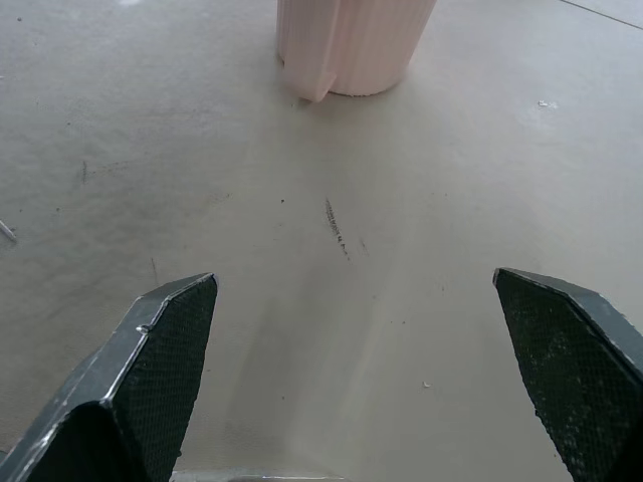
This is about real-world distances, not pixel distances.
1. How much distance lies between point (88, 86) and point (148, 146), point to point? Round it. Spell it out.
five centimetres
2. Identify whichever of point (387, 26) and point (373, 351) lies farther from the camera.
point (387, 26)
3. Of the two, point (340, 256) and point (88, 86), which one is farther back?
point (88, 86)
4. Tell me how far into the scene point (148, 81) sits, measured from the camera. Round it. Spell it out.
nineteen centimetres
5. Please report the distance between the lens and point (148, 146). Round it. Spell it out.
seventeen centimetres
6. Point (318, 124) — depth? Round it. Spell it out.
nineteen centimetres
